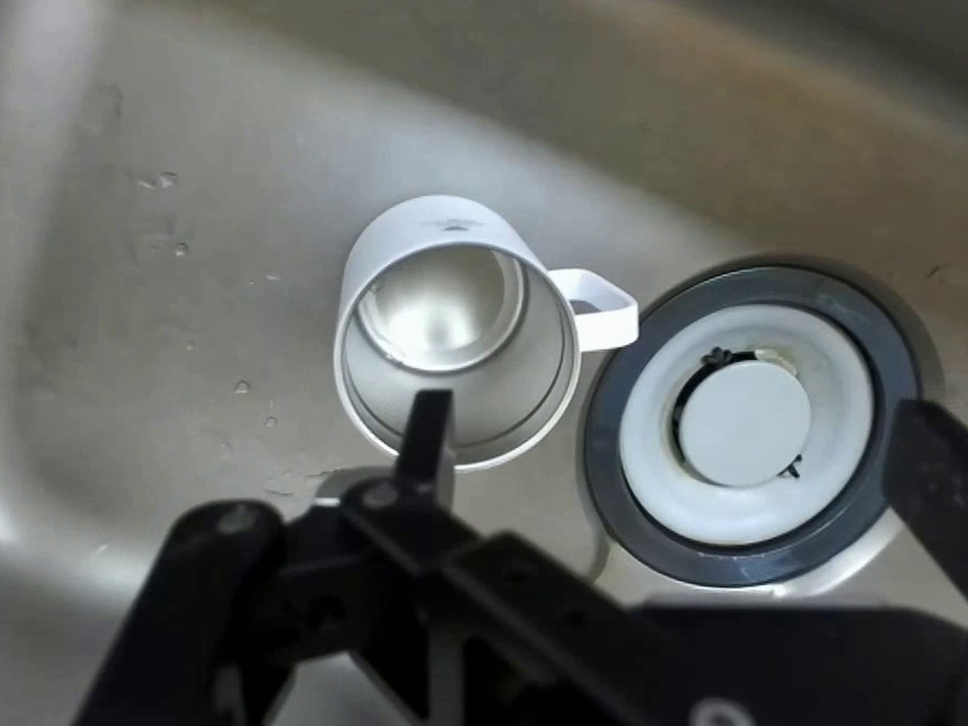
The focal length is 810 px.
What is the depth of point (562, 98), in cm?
34.8
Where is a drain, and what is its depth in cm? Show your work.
Location: (746, 424)
Edge pixels: (698, 583), (793, 266)
Size in pixels = sqrt((793 - 698)^2 + (583 - 266)^2) = 331 px
Actual size ≈ 18.5 cm
Distance from the camera = focal length * actual size / size in pixels = 810 * 18.5 / 331 = 45.3 cm
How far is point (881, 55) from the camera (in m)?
0.36
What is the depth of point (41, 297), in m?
0.34
